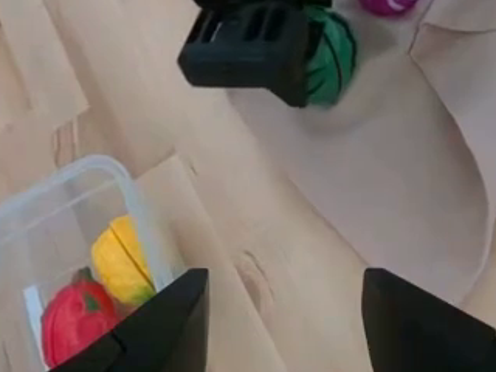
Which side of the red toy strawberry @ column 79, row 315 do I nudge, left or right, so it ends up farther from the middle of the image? right
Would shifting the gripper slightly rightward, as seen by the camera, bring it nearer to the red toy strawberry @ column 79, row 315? no
